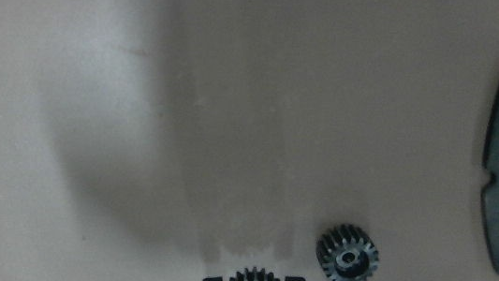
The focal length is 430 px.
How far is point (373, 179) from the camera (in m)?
0.17
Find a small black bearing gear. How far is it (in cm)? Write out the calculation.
Location: (346, 254)
Edge pixels: (323, 268), (372, 242)
Span in pixels = sqrt((372 - 323)**2 + (268 - 242)**2) = 55 px
Physical span ~ 2.1 cm
Distance from the camera = focal length * physical span / span in pixels = 430 * 2.1 / 55 = 16.4 cm
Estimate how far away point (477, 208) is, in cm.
17.1
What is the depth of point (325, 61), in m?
0.15
